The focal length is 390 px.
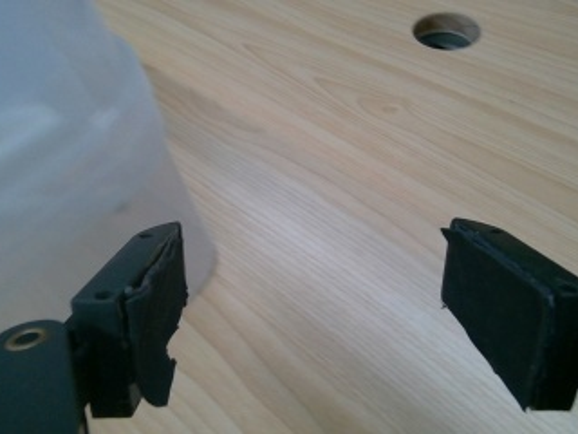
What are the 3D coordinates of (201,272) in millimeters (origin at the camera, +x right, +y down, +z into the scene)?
(-45, 28, 201)

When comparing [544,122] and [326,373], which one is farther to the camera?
[544,122]

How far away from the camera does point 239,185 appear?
0.239 m

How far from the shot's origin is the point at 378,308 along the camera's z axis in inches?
7.41

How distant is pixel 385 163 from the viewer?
23.6 cm

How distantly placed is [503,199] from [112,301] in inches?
8.25

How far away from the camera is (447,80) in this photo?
27.0 centimetres

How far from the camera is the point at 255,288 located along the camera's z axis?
201mm

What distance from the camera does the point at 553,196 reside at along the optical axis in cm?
21.2

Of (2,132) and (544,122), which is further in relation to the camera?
(544,122)

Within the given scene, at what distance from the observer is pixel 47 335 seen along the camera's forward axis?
2.50 inches

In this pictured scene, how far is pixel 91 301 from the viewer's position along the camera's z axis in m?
0.065

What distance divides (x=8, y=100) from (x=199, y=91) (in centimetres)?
20.4

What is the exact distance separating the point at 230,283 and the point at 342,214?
0.235ft

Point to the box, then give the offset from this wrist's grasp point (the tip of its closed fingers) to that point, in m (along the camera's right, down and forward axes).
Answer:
[17,181], offset (-0.080, -0.016, -0.010)

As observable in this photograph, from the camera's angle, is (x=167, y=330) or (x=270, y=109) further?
(x=270, y=109)

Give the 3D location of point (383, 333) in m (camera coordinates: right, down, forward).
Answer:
(0.044, 0.054, 0.182)

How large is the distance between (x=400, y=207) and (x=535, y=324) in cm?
15.1
